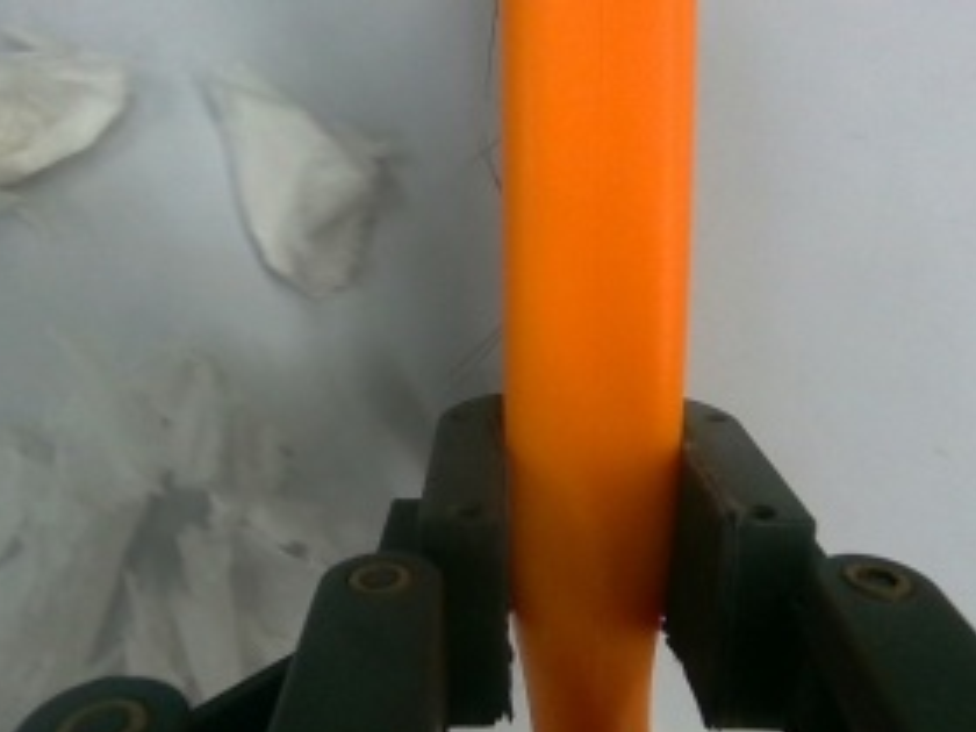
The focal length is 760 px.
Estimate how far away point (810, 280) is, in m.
0.179
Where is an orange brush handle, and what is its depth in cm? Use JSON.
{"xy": [601, 54], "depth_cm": 7.8}
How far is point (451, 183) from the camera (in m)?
0.156
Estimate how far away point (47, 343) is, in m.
0.139
